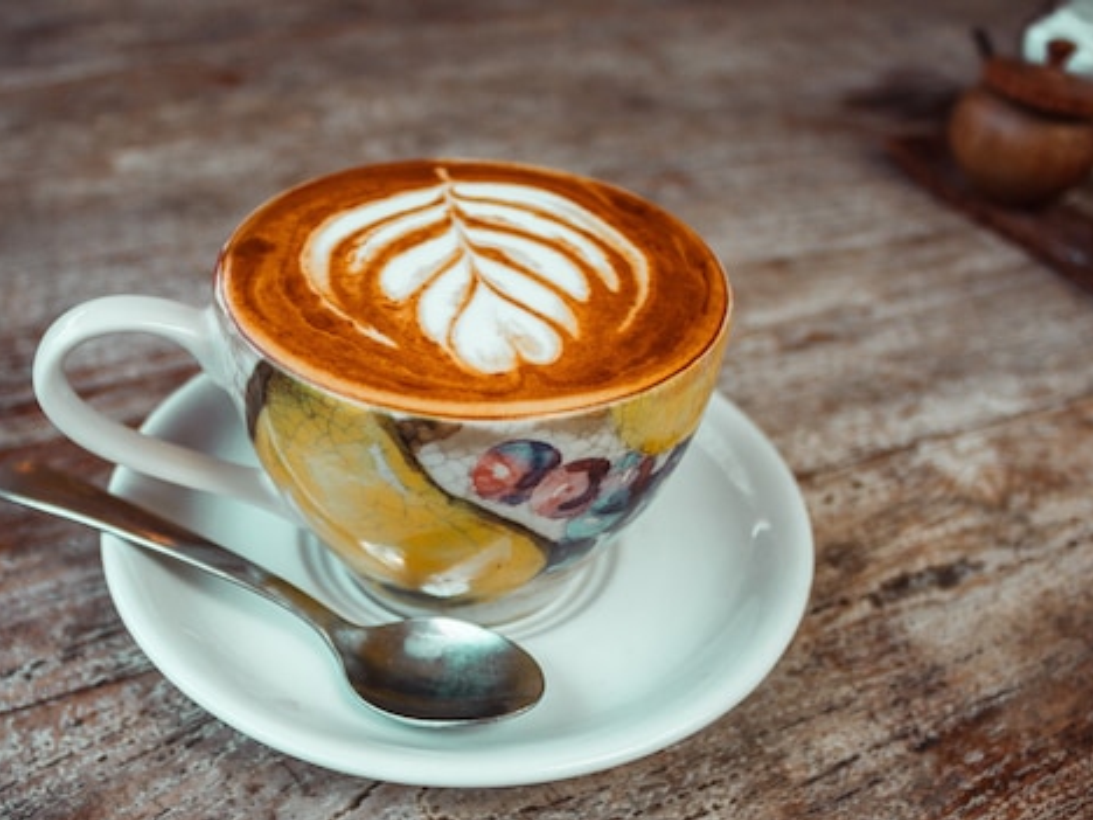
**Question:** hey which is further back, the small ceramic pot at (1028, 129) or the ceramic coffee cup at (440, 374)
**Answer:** The small ceramic pot is further.

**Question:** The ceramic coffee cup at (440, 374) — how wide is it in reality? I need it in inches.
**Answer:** Somewhere near 3.7 in.

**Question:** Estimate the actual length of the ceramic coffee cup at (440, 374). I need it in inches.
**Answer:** It's 5.6 in long.

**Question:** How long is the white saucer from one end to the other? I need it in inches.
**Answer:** Around 5.7 in long.

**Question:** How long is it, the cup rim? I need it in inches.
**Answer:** Roughly 3.9 in at its longest.

